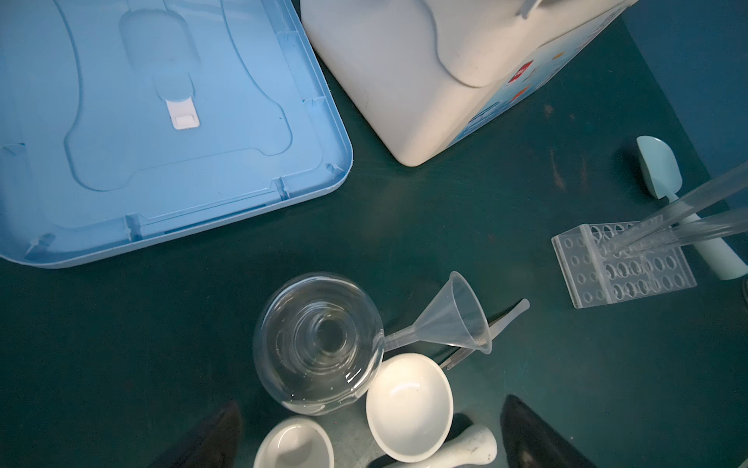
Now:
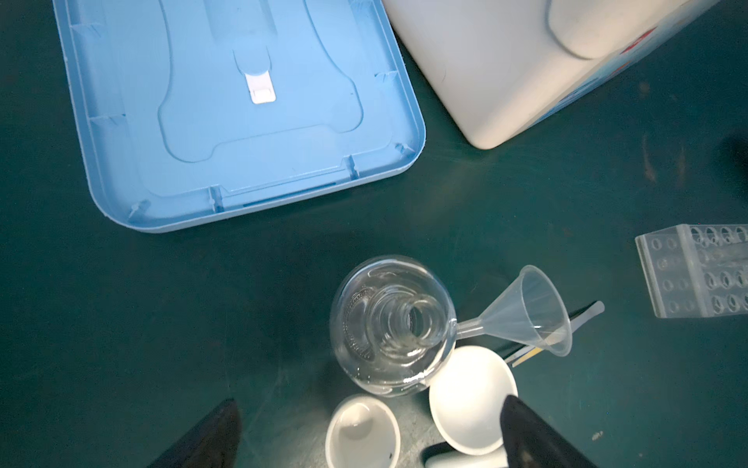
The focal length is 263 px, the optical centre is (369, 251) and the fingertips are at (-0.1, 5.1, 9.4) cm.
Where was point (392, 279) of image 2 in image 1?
[316, 296]
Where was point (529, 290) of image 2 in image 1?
[457, 295]
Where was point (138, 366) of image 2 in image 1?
[37, 418]
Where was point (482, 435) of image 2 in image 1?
[420, 441]
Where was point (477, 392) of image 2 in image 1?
[414, 399]
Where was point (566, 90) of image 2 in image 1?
[469, 113]
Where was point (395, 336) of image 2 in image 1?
[321, 352]
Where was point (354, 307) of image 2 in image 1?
[278, 327]
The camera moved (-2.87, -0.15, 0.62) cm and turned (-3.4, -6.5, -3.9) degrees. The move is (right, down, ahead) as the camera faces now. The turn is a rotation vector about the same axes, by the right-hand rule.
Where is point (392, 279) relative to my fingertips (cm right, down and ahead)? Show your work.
Same point in image 1: (316, 296)
Lens distortion: small
With the camera's turn undone = (316, 296) rotated by (3.4, 6.5, 3.9) degrees = (344, 277)
Shift in x = 344 − 392 = -48 px
Pixels from centre = 344 − 369 = -25 px
Depth = (focal length × move right − pixels from centre × move ahead) / shift = (263 × (-2.87) − (-25) × 0.62) / (-48) = (-754.81 − (-15.5)) / (-48) = -739.31 / (-48) = 15.4 cm
Right of the camera = (x − centre x) × depth / focal length = (392 − 369) × 15.4 / 263 = 1.3 cm
Down from the camera = (y − centre y) × depth / focal length = (279 − 251) × 15.4 / 263 = 1.6 cm
From the fingertips = (right, down, depth) − fingertips = (1.3, 1.6, 15.4) − (-0.1, 5.1, 9.4) = (1.4, -3.5, 6.0) cm
Would closing now pinch that exact spot? no
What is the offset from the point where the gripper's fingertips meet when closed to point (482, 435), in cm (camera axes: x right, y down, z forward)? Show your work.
Same point in image 1: (420, 441)
Lens distortion: small
With the camera's turn undone = (420, 441) rotated by (3.4, 6.5, 3.9) degrees = (437, 427)
Shift in x = 437 − 482 = -45 px
Pixels from centre = 437 − 369 = 68 px
Depth = (focal length × move right − pixels from centre × move ahead) / shift = (263 × (-2.87) − 68 × 0.62) / (-45) = (-754.81 − 42.16) / (-45) = -796.97 / (-45) = 17.7 cm
Right of the camera ≈ 7.7 cm
Down from the camera ≈ 11.6 cm
From the fingertips = (right, down, depth) − fingertips = (7.7, 11.6, 17.7) − (-0.1, 5.1, 9.4) = (7.8, 6.5, 8.3) cm
Would closing now pinch that exact spot? no
